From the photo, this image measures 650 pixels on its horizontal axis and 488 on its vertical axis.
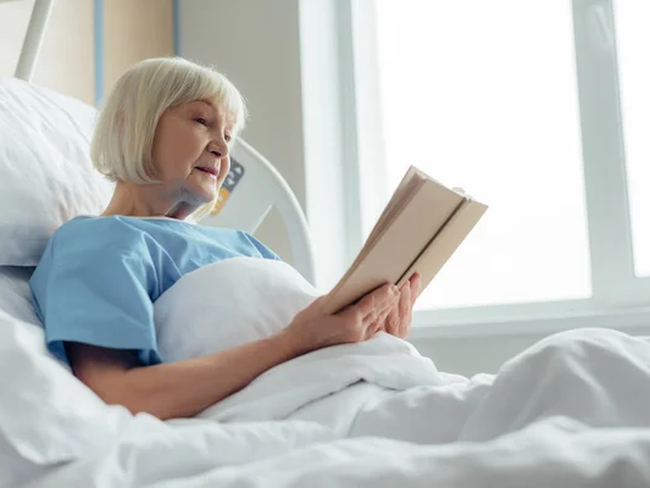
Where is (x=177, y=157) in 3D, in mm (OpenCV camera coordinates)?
(-226, -132, 1235)

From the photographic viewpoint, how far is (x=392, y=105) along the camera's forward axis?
241 cm

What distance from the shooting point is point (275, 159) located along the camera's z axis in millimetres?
2194

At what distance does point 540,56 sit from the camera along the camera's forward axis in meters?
2.17

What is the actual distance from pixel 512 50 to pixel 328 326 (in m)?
1.50

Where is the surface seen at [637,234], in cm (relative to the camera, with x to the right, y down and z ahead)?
(79, -2, 201)

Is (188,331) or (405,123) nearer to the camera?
(188,331)

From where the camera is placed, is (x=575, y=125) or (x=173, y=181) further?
(x=575, y=125)

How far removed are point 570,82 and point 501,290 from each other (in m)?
0.59

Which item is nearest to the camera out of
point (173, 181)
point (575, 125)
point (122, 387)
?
point (122, 387)

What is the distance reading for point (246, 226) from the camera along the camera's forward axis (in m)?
1.78

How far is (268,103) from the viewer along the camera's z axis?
2.22 meters

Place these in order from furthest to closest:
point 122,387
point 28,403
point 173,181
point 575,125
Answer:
point 575,125 > point 173,181 > point 122,387 > point 28,403

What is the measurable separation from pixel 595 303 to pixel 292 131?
36.0 inches

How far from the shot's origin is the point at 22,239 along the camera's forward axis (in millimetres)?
1133

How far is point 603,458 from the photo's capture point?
0.38 meters

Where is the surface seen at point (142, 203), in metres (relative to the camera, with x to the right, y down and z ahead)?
(-0.28, -0.06, 1.25)

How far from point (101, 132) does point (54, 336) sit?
1.46 feet

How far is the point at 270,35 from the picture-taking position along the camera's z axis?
2.24m

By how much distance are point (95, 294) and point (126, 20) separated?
138 cm

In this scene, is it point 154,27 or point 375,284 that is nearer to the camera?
point 375,284

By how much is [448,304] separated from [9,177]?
54.5 inches

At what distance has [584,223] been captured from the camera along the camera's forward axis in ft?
6.87
